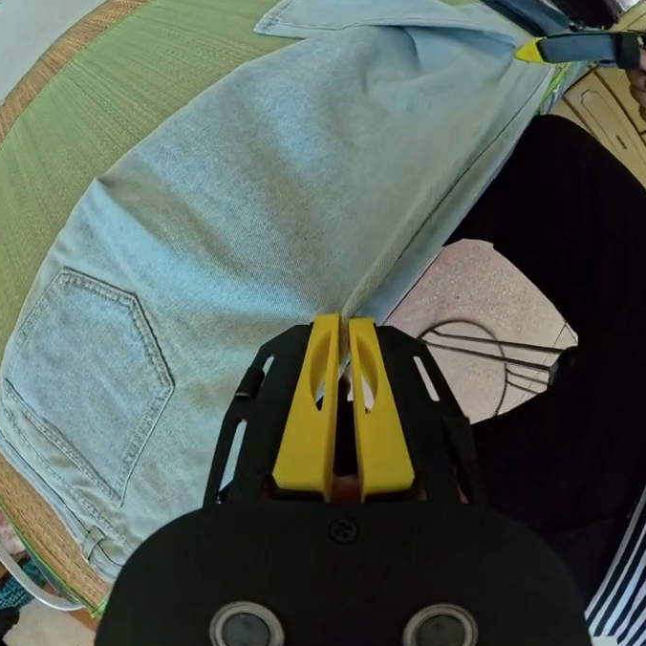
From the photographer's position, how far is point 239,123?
0.645ft

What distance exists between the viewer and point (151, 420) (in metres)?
0.210

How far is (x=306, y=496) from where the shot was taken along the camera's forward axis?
0.199 feet

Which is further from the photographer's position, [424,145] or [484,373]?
[484,373]

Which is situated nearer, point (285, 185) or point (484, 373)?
point (285, 185)

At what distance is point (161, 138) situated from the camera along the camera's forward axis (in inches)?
7.23

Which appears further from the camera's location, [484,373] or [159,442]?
[484,373]

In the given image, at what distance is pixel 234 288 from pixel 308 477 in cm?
17.0

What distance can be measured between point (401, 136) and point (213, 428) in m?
0.320

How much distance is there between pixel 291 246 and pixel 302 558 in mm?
199

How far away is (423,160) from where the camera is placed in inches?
8.57

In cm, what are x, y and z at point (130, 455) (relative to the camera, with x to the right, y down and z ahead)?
(-19.3, 12.7, 20.7)

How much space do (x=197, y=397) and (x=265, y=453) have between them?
0.171 metres

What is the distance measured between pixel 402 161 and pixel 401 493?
0.842 feet

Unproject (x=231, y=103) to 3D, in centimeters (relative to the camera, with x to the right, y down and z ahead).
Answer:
(-9.0, -20.4, 19.6)

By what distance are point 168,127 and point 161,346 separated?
198 millimetres

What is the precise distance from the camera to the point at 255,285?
206mm

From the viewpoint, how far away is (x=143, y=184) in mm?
180

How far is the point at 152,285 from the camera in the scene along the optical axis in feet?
0.650

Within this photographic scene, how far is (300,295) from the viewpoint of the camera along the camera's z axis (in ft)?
0.696

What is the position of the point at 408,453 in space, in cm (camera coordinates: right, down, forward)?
(2.3, 3.6, 6.6)
